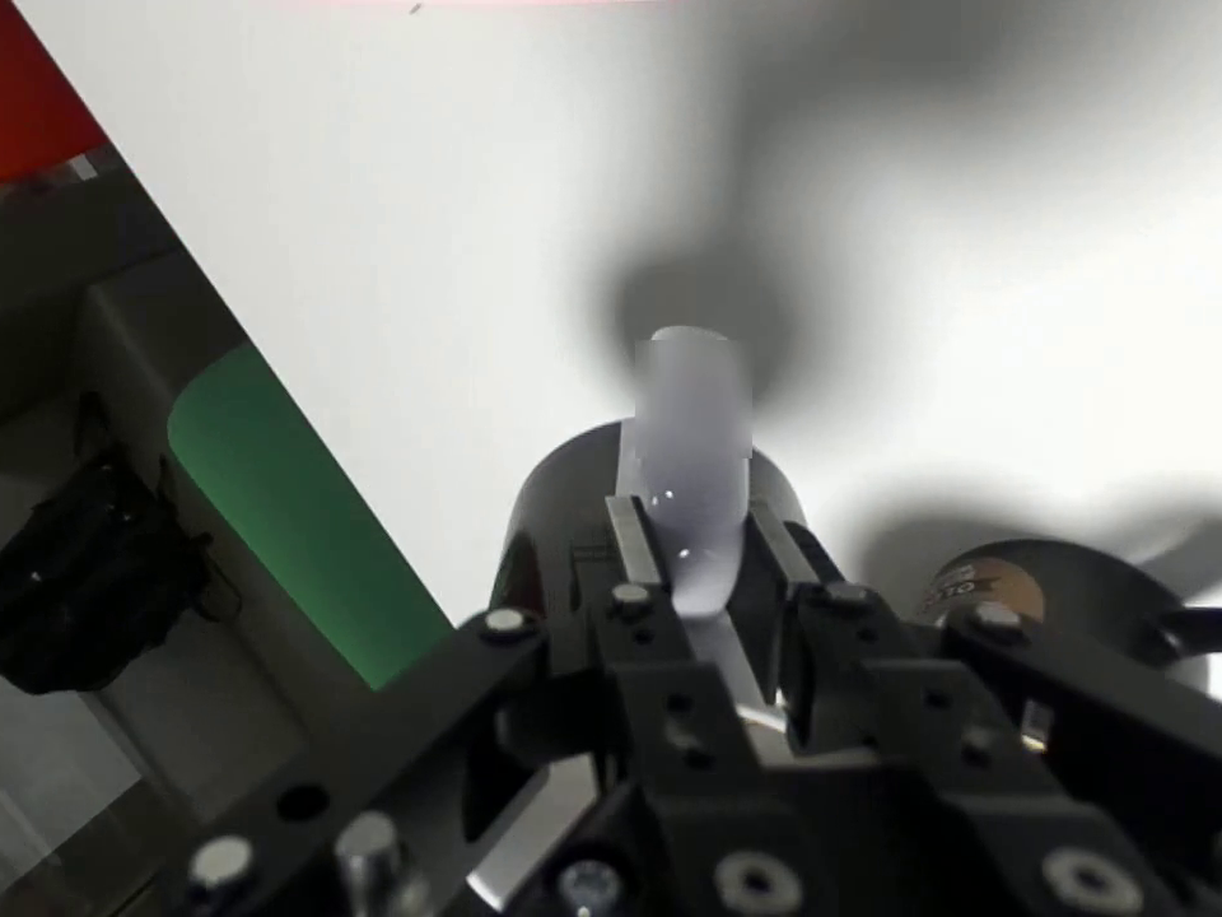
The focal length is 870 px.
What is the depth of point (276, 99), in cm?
42.6
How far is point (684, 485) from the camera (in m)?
0.16
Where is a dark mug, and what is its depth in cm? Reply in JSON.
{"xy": [1057, 581], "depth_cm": 28.0}
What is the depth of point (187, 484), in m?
1.59
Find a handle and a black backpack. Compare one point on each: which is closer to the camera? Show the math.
Handle: at (1209, 632), depth ≈ 25.5 cm
Black backpack: at (94, 581), depth ≈ 168.5 cm
Depths: 25.5 < 168.5
Closer: handle
